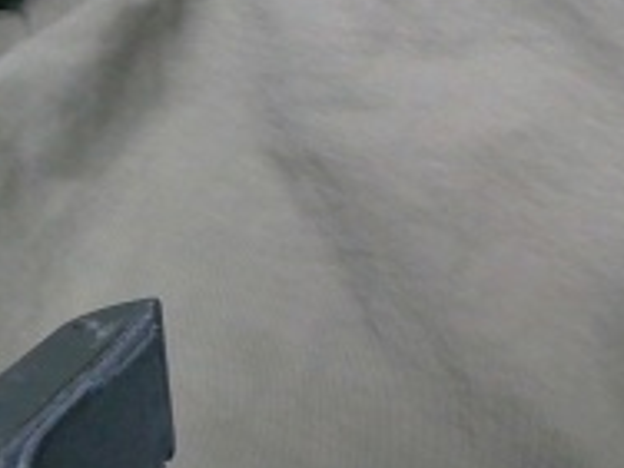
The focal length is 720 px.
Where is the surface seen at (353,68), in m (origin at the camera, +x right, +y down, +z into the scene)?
(0.011, -0.040, 0.181)

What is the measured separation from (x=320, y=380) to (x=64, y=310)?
0.06 metres

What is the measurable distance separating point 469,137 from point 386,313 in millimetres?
49

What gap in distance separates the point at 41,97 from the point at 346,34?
7.2 cm

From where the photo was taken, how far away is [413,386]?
14.4 centimetres

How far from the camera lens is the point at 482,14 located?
182 millimetres

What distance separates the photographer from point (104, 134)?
177 mm

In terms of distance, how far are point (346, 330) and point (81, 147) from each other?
2.93 inches

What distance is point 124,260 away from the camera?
165 millimetres

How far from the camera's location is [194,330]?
0.509 ft

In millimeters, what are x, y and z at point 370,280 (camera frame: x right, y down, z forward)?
(13, 10, 157)

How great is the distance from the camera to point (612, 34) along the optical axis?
174mm

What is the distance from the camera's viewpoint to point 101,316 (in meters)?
0.09

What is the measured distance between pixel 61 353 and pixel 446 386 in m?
0.08

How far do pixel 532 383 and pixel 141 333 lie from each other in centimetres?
8.5

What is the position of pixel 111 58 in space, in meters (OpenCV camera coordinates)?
(-0.046, -0.041, 0.180)

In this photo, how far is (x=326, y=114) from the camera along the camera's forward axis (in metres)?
0.18

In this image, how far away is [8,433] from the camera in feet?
0.21
